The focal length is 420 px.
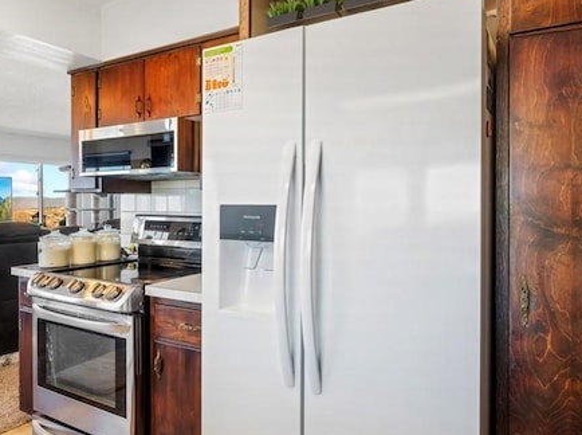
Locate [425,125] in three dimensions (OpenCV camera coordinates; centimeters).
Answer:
(37, -25, 110)

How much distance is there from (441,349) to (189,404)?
116cm

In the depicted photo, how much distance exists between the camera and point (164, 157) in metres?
2.46

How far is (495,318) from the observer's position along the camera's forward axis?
3.89 ft

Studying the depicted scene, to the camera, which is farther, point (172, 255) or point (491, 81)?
point (172, 255)

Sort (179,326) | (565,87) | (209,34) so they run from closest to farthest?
(565,87)
(179,326)
(209,34)

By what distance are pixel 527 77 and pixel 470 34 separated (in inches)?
8.8

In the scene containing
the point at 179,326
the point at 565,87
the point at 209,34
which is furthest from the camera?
the point at 209,34

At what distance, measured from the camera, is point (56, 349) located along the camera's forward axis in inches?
90.6

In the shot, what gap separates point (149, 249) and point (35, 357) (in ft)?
2.57

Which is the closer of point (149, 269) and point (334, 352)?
point (334, 352)

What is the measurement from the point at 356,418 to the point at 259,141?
904mm

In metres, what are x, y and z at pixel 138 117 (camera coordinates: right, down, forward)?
(-0.95, -0.64, 2.74)

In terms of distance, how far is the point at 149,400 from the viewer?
6.48ft

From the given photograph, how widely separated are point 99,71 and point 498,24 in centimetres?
269

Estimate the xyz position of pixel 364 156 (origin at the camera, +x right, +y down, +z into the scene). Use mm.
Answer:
(215, -178, 1196)

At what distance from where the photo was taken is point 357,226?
1211 mm

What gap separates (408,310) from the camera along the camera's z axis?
1.14 m

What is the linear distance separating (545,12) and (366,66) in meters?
0.51

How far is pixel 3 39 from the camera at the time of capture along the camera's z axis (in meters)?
2.66

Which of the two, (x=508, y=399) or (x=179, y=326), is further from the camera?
(x=179, y=326)

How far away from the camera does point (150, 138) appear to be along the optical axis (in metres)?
2.52

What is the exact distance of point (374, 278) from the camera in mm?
1188
